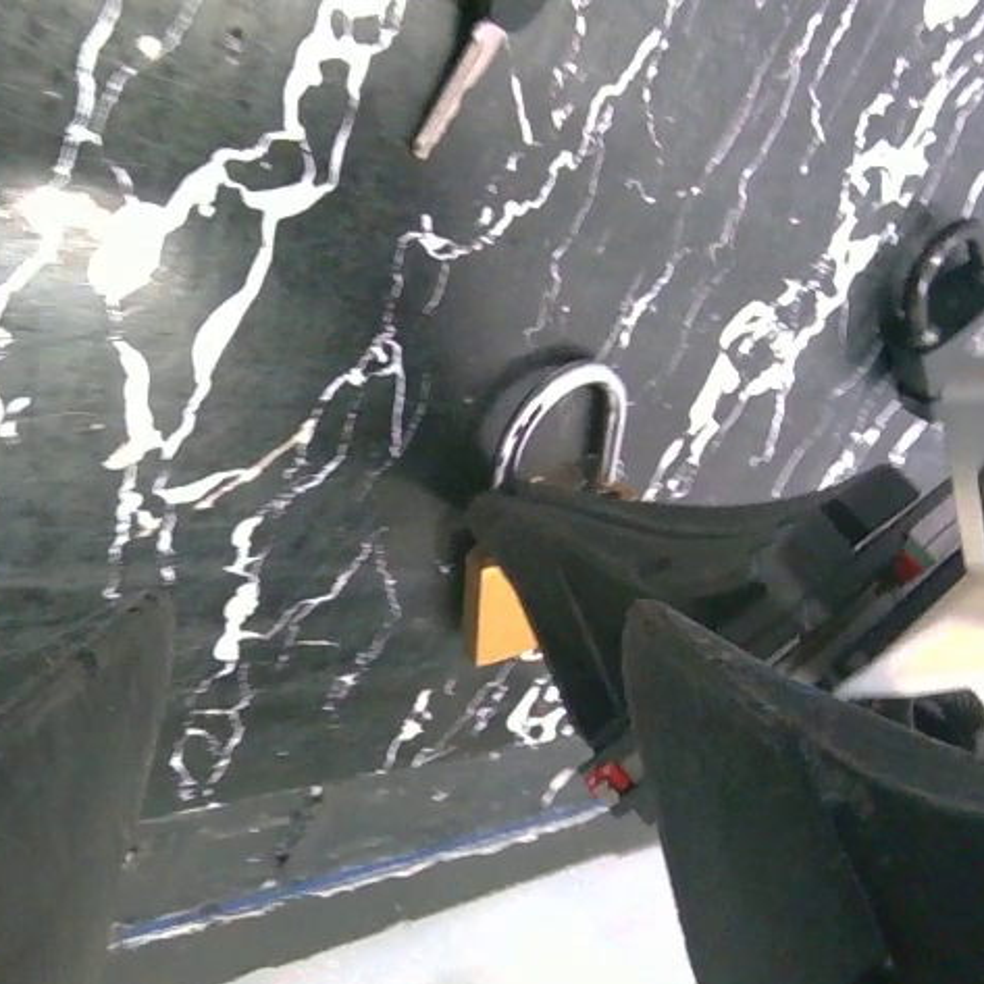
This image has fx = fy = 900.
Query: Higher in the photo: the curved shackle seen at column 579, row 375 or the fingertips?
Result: The curved shackle seen at column 579, row 375.
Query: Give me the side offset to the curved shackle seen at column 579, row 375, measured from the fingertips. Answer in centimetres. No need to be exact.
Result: 5 centimetres right.
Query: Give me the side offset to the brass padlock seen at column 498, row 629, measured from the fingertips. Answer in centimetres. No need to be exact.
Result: 3 centimetres right.
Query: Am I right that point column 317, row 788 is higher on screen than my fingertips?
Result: No.
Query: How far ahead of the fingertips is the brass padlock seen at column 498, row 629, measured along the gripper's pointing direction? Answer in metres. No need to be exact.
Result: 0.09 metres.
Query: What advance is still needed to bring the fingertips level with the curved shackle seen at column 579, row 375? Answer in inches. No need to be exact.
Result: 5 inches.
